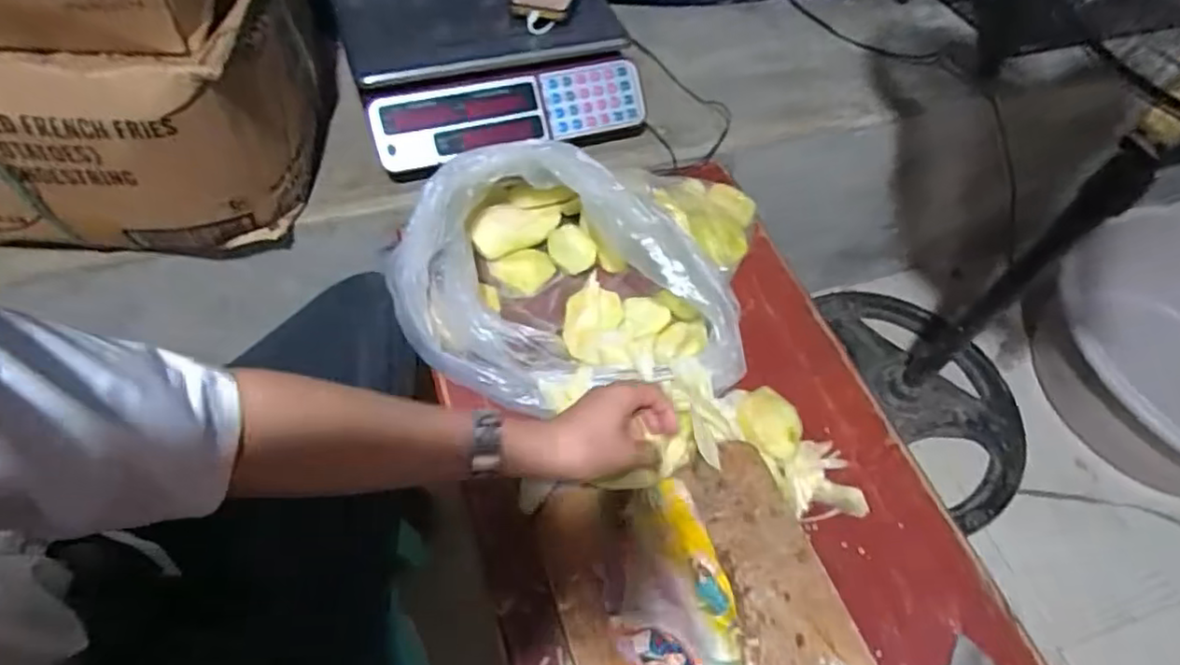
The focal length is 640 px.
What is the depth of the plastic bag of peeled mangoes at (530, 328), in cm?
67.3
